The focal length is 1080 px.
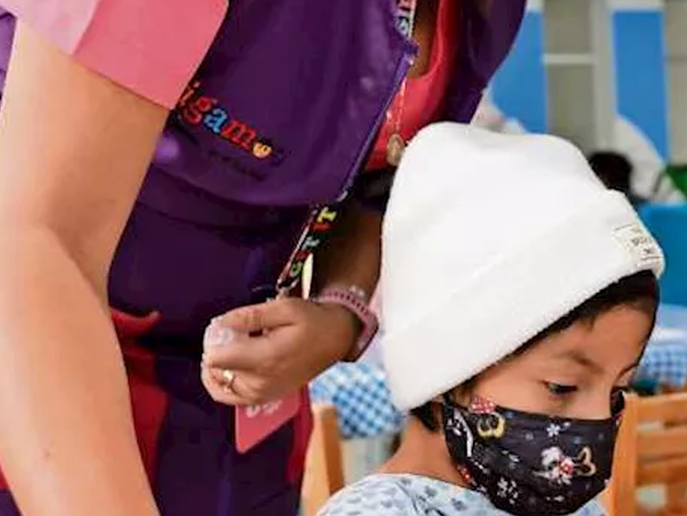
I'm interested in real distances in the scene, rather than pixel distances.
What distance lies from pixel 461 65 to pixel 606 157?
400 cm

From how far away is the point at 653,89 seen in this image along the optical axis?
7.20 m

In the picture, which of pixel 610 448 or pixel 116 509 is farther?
pixel 610 448

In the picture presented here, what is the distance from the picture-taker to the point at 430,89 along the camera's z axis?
957mm

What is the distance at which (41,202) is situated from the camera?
60cm

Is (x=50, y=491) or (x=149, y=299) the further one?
(x=149, y=299)

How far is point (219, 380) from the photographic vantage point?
0.79 m

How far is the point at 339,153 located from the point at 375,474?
0.24 meters

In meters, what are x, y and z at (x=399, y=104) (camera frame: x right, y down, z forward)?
(0.05, -0.13, 0.92)

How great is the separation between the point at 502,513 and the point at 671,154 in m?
6.88

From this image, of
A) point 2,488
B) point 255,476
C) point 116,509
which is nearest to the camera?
point 116,509

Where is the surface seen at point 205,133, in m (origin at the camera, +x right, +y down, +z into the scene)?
(-0.09, -0.09, 0.76)

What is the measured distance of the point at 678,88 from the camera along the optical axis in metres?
7.37

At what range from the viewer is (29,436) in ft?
1.85

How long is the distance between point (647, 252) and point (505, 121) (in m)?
5.45

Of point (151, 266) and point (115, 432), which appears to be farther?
point (151, 266)

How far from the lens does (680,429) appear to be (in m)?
1.95

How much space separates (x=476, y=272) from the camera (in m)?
0.80

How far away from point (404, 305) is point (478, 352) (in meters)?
0.08

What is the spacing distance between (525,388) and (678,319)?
2644 millimetres

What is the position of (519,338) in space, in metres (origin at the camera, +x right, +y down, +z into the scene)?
(0.13, 0.06, 0.78)

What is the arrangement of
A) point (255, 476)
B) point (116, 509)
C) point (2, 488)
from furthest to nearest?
1. point (255, 476)
2. point (2, 488)
3. point (116, 509)

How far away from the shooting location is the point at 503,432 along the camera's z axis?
0.80 m
